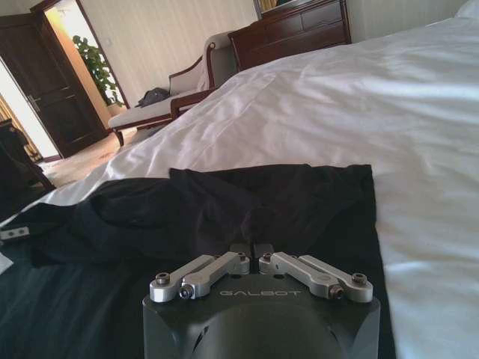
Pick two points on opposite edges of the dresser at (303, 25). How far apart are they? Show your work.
True span: about 115.0 cm
Edges: (232, 44), (347, 15)
Span in pixels = sqrt((347 - 232)^2 + (44 - 15)^2) = 119 px
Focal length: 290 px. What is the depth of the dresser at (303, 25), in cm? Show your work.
Depth = focal length * true span / span in pixels = 290 * 115.0 / 119 = 280.3 cm
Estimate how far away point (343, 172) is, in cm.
36.6
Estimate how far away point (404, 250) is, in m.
0.261
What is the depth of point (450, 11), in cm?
270.8
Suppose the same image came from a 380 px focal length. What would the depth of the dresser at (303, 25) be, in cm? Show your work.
Depth = focal length * true span / span in pixels = 380 * 115.0 / 119 = 367.2 cm
